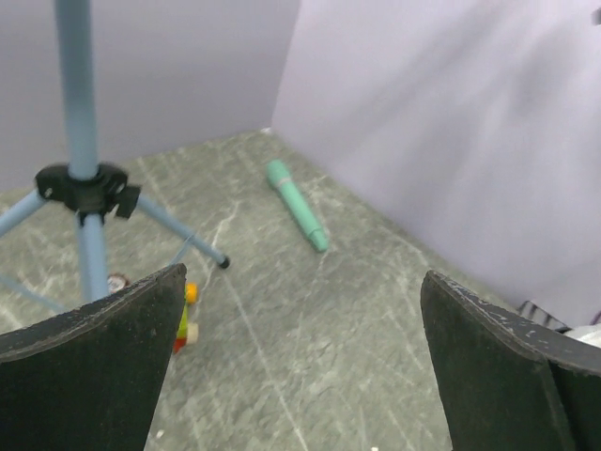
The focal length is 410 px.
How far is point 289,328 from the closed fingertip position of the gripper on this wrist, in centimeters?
44.4

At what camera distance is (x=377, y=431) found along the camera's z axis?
492 mm

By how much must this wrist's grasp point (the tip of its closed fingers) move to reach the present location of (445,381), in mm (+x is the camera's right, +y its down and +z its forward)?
(42, 28, -32)

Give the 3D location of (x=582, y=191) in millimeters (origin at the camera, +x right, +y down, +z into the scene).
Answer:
(466, -57, 643)

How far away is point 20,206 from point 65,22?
161 millimetres

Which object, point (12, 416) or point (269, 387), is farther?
point (269, 387)

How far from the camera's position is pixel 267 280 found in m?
0.63

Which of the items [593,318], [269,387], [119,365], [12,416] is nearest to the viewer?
[12,416]

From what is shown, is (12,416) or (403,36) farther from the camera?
(403,36)

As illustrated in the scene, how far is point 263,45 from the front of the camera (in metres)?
0.85

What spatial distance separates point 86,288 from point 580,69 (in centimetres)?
71.1

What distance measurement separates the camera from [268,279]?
0.64m

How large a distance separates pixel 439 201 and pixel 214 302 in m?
0.49

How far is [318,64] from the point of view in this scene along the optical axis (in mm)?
884

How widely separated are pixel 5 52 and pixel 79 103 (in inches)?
14.85

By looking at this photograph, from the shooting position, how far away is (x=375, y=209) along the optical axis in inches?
35.65

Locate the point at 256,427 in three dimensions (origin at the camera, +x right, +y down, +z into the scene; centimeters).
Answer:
(-4.9, 22.9, 45.8)

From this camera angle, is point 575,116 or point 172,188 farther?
point 172,188

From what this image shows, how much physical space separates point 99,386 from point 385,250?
0.71m

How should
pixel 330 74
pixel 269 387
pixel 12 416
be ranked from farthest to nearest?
pixel 330 74
pixel 269 387
pixel 12 416

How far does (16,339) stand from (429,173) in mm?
796

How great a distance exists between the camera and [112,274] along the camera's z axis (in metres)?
0.56

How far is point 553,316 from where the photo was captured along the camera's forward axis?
0.74m

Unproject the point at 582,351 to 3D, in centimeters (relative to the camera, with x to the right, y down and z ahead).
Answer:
(5.4, 2.4, 7.4)

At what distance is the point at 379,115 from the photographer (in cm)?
83.2

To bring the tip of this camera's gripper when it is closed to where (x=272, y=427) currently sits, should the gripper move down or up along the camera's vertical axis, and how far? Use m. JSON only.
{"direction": "down", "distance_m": 0.213}

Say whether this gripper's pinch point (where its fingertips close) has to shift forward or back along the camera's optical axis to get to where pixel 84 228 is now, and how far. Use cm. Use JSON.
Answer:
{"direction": "forward", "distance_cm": 15.5}
